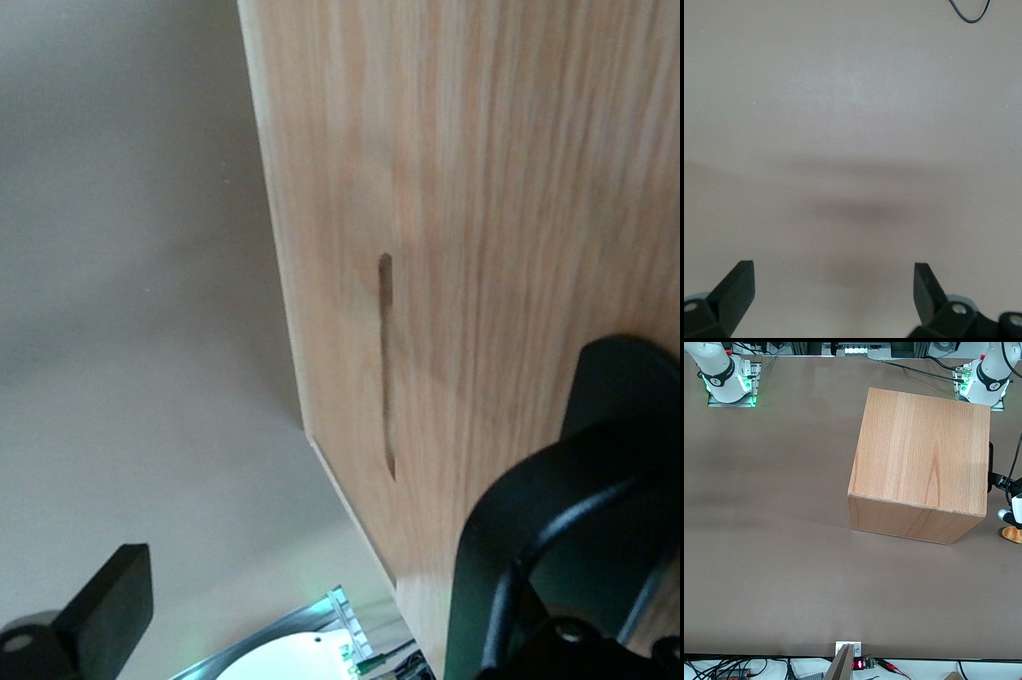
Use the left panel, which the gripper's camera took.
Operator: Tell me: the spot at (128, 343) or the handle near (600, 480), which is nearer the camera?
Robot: the handle near (600, 480)
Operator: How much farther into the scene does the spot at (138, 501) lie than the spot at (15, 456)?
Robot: 2.4 in
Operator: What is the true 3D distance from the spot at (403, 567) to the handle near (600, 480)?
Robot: 8.5 in
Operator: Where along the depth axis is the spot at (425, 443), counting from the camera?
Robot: 8.6 in
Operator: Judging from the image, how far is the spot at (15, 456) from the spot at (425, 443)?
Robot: 10.8 in
